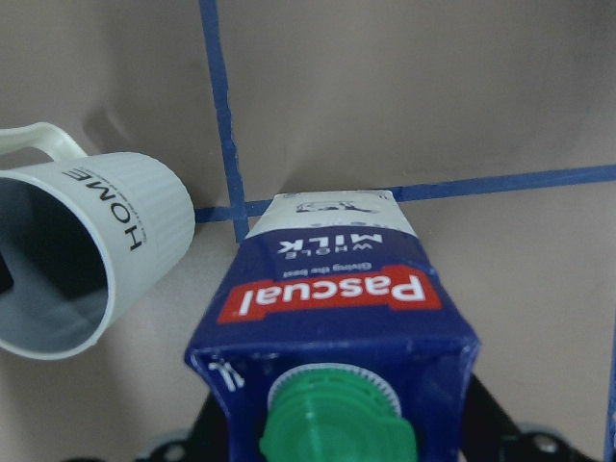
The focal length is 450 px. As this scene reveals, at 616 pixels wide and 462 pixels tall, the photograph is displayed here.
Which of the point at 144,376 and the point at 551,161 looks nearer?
the point at 551,161

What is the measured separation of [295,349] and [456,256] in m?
0.21

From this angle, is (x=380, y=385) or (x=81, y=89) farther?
(x=81, y=89)

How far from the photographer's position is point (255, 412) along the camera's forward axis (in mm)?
108

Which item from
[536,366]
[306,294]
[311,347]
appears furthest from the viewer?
[536,366]

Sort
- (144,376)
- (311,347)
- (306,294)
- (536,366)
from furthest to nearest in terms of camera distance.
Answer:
(144,376) > (536,366) > (306,294) > (311,347)

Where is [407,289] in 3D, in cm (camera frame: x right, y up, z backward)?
(2.7, -1.6, -12.2)

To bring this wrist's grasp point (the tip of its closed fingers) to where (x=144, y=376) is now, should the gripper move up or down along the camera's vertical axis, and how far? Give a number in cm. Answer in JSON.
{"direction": "down", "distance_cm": 5.0}

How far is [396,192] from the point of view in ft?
0.93

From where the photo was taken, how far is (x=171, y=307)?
31.3 centimetres

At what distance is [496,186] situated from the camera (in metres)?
0.28

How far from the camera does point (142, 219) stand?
8.30 inches

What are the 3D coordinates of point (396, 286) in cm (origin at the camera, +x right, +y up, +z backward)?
(2.4, -1.5, -12.5)

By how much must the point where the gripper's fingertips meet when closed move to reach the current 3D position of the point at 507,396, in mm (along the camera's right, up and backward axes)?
(128, -59, -155)

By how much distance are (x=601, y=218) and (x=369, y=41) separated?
0.18 meters

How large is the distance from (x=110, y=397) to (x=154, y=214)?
189mm

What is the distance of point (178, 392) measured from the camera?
1.086ft

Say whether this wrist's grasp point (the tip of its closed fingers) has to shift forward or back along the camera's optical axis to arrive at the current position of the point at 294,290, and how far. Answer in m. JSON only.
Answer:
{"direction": "back", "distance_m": 0.032}

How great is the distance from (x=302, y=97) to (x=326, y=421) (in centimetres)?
21.2

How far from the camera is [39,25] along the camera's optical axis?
10.58 inches

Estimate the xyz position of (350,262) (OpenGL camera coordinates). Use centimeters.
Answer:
(1.3, -1.0, -14.2)

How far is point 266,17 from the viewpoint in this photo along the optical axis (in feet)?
0.85

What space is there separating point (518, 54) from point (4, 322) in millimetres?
302

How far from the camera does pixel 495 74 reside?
26.1 centimetres

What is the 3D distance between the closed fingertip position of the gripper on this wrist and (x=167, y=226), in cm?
12.9

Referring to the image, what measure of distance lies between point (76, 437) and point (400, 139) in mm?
331
